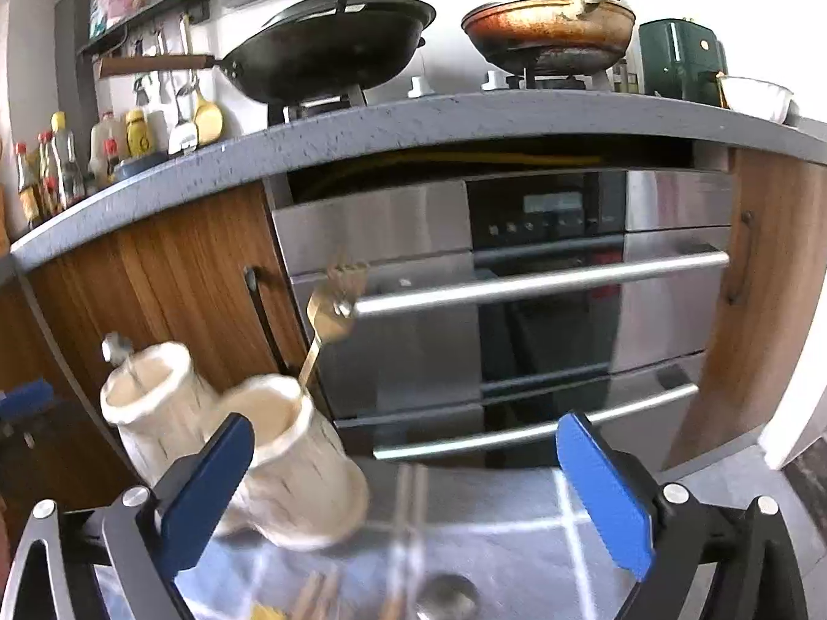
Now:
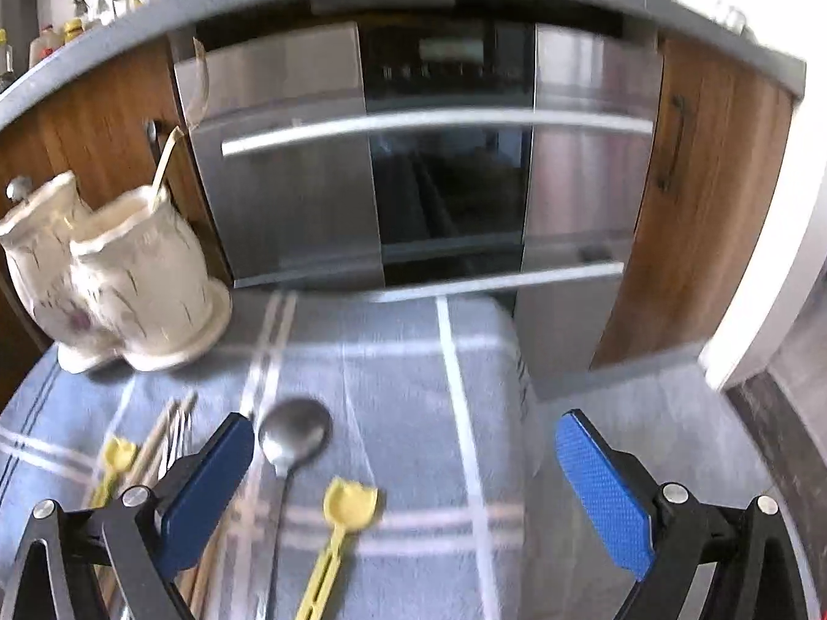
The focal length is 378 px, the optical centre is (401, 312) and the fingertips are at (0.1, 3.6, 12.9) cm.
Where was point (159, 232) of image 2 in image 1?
[313, 444]
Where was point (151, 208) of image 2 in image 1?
[302, 422]
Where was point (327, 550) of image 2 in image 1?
out of view
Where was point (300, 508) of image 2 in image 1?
out of view
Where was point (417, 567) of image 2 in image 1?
out of view
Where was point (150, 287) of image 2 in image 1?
[303, 491]
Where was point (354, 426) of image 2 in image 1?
[495, 597]
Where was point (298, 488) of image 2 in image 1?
out of view
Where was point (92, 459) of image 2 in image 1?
out of view
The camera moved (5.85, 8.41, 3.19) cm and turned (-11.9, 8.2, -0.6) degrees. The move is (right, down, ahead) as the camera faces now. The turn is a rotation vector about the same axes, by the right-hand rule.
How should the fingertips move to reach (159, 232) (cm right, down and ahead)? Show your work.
Match in image 1: (313, 444)
Lens distortion: too large to triangulate
Depth ~ 19.3 cm
Right of the camera ~ -14.8 cm
Down from the camera ~ -4.9 cm
From the fingertips = (right, down, depth) - fingertips = (-14.8, -4.9, 19.3) - (0.1, 3.6, 12.9) = (-14.9, -8.5, 6.4) cm
Between the fingers? no
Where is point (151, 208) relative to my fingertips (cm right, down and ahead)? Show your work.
Match in image 1: (302, 422)
Lens distortion: too large to triangulate
Depth ~ 18.3 cm
Right of the camera ~ -14.9 cm
Down from the camera ~ -6.2 cm
From the fingertips = (right, down, depth) - fingertips = (-14.9, -6.2, 18.3) - (0.1, 3.6, 12.9) = (-15.0, -9.8, 5.4) cm
Between the fingers? no
